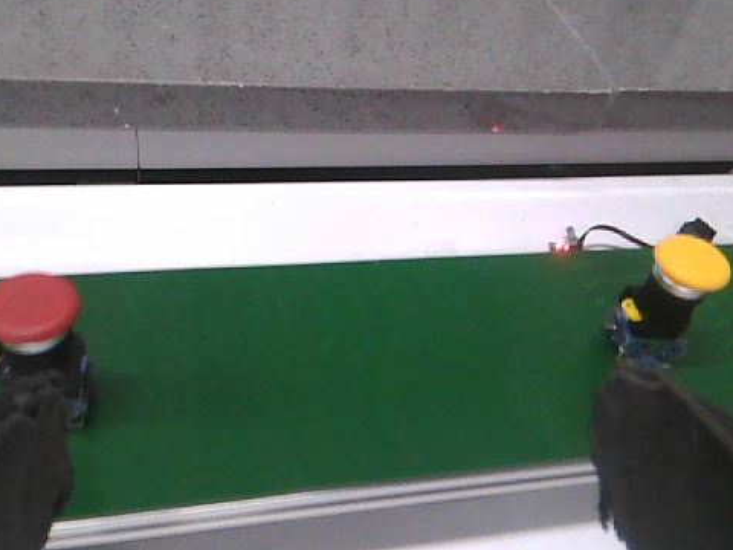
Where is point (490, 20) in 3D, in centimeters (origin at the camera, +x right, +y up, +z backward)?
(11.0, 22.5, -66.2)

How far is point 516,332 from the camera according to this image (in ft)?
1.42

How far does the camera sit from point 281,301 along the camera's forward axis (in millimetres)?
420

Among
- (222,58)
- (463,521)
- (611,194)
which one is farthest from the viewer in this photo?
(611,194)

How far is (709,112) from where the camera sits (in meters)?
0.64

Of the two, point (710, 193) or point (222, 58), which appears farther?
point (710, 193)

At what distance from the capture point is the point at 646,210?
0.65 meters

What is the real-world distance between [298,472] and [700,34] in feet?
1.90

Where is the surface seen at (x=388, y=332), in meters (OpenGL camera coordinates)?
(0.012, -0.032, -0.416)

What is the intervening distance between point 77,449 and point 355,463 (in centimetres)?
12.7

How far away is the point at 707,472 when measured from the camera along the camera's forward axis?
8.2 centimetres

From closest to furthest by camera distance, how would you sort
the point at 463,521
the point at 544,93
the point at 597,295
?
1. the point at 463,521
2. the point at 597,295
3. the point at 544,93

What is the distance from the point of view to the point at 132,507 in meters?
0.32

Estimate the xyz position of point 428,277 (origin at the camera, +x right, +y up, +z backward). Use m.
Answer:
(0.037, -0.001, -0.451)

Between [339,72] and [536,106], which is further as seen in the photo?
[536,106]

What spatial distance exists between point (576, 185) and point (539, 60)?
0.12 m

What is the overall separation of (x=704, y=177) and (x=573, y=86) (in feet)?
0.62

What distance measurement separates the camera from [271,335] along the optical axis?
403 millimetres

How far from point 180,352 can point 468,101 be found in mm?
315

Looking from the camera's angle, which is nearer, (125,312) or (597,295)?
(125,312)

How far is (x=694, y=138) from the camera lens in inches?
26.53

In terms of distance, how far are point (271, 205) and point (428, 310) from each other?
0.20 meters

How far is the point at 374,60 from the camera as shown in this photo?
0.58 m
